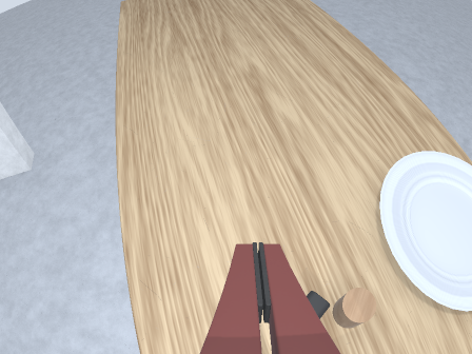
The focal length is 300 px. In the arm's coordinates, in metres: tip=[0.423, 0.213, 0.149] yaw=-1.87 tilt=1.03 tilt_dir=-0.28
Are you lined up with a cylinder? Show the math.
Cylinder: pixel (354, 308)
Where the gripper would land if it went straight down: (248, 320)
Error right in the image ≈ 0.099 m
Error up in the image ≈ -0.001 m
Image right, in the arm's axes = (cos(yaw), sin(yaw)) = (cos(-1.87), sin(-1.87)) = (-0.295, -0.956)
Image up, in the arm's axes = (-sin(yaw), cos(yaw)) = (0.956, -0.295)
Move = error right × image right + error up × image up = 0.099 × (-0.295, -0.956) + (-0.001) × (0.956, -0.295) = (-0.030, -0.094) m
Target = tip + move = (0.423, 0.213) + (-0.030, -0.094) = (0.393, 0.119) m
Length of the move = √((-0.030)² + (-0.094)²) = 0.099 m
Lined up (within 0.02 m)? 0.099 ≥ 0.02, so no
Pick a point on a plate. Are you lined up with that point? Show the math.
Plate: pixel (449, 230)
Where the gripper would land if it went straight down: (248, 320)
Error right in the image ≈ 0.266 m
Error up in the image ≈ 0.086 m
Image right, in the arm's axes = (cos(yaw), sin(yaw)) = (cos(-1.87), sin(-1.87)) = (-0.295, -0.956)
Image up, in the arm's axes = (-sin(yaw), cos(yaw)) = (0.956, -0.295)
Move = error right × image right + error up × image up = 0.266 × (-0.295, -0.956) + 0.086 × (0.956, -0.295) = (0.004, -0.280) m
Target = tip + move = (0.423, 0.213) + (0.004, -0.280) = (0.427, -0.067) m
Length of the move = √(0.004² + (-0.280)²) = 0.280 m
Lined up (within 0.02 m)? 0.280 ≥ 0.02, so no
